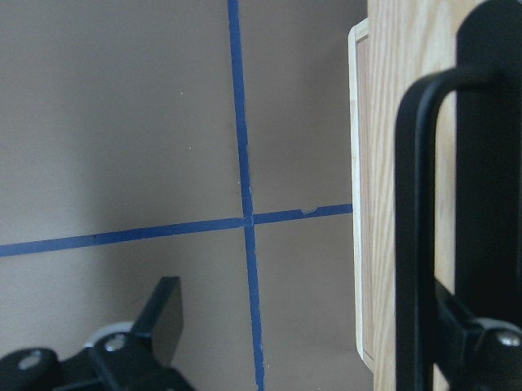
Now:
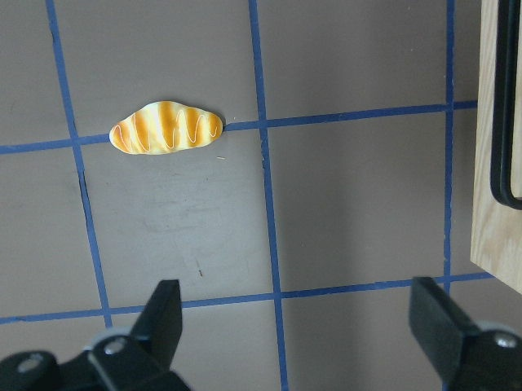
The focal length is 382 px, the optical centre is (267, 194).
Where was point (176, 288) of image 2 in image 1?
on the gripper
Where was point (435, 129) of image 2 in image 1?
[231, 250]
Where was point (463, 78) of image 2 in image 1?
[264, 185]
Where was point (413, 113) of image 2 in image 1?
[200, 231]
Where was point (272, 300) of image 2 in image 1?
out of view
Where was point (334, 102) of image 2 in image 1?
[82, 219]
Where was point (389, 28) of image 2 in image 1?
[156, 119]
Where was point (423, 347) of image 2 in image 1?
on the gripper
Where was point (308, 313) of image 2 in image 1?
out of view
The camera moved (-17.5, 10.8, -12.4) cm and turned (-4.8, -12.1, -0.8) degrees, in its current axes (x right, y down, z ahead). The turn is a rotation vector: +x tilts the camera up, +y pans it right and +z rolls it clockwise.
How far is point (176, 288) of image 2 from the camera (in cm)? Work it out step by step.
Same point in image 1: it moves with the camera, so can't triangulate
Depth ≈ 13.7 cm
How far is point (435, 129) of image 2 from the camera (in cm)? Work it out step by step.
Same point in image 1: (231, 250)
Lens distortion: small
With the camera's turn undone = (231, 250) rotated by (4.8, 12.1, 0.8) degrees = (311, 218)
Disparity in x = 311 − 435 = -124 px
Pixels from centre = 311 − 267 = 44 px
Depth = (focal length × move right − pixels from centre × move ahead) ÷ disparity = (382 × (-17.5) − 44 × (-12.4)) ÷ (-124) = (-6685 − (-545.6)) ÷ (-124) = -6139.4 ÷ (-124) = 49.5 cm
